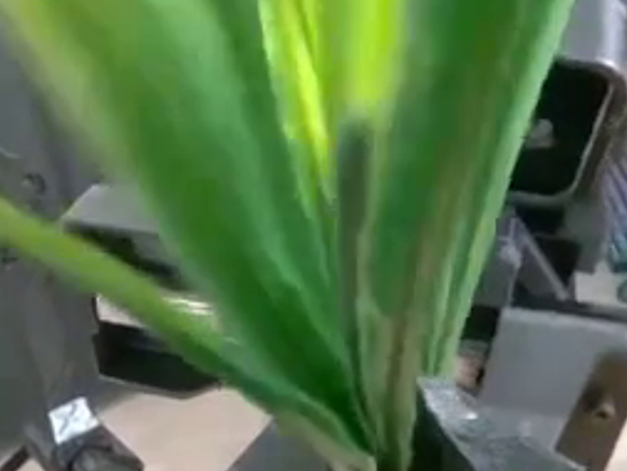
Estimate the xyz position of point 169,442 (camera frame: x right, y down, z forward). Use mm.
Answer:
(-437, 632, 2416)

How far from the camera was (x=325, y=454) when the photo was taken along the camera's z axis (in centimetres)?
8.0

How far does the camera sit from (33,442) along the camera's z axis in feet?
2.364

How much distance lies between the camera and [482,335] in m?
0.177

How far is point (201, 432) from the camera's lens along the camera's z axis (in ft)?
8.044

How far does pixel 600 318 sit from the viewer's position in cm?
17.9

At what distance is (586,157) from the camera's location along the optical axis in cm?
17.7

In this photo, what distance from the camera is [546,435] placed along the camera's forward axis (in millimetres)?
160

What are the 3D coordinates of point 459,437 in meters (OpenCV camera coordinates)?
(0.015, 0.021, 0.084)

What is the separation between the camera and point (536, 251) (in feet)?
0.612

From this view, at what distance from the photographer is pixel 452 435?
0.277 ft
